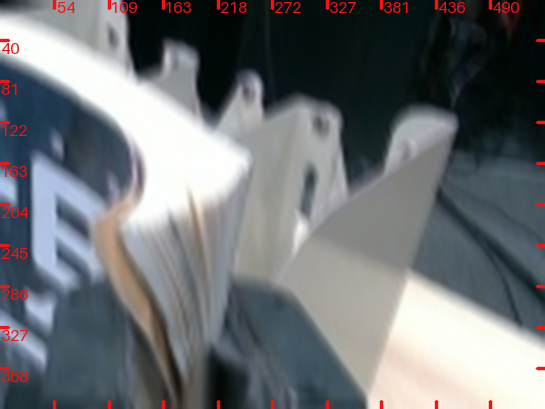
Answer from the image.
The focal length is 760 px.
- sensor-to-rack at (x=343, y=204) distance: 27.6 centimetres.
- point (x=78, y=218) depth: 10.5 centimetres.
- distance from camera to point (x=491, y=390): 45.8 centimetres.
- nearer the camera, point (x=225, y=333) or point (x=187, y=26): Point (x=225, y=333).
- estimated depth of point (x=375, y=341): 38.4 centimetres.
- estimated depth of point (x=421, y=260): 177.1 centimetres.
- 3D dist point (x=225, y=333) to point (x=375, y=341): 29.8 centimetres.
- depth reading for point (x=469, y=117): 224.8 centimetres.
